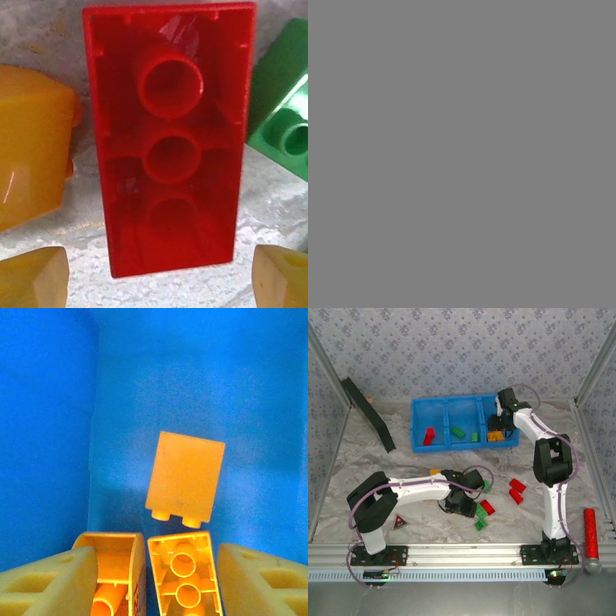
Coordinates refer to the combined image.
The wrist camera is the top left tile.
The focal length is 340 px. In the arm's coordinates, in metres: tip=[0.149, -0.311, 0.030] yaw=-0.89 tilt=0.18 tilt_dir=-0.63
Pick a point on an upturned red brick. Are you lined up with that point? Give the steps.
Upturned red brick: pixel (167, 149)
Going straight down, the gripper lands at: (159, 265)
Offset right in the picture ≈ 0.002 m
Offset up in the picture ≈ 0.036 m
Picture right, in the arm's axes = (cos(yaw), sin(yaw)) = (cos(-0.89), sin(-0.89)) = (0.629, -0.777)
Picture up, in the arm's axes = (-sin(yaw), cos(yaw)) = (0.777, 0.629)
Move = offset right * picture right + offset up * picture up = 0.002 * (0.629, -0.777) + 0.036 * (0.777, 0.629) = (0.029, 0.021) m
Goal = tip + move = (0.149, -0.311) + (0.029, 0.021) = (0.178, -0.290) m
Distance to move = sqrt(0.029^2 + 0.021^2) = 0.036 m
Lined up (within 0.02 m)? 0.036 >= 0.02, so no
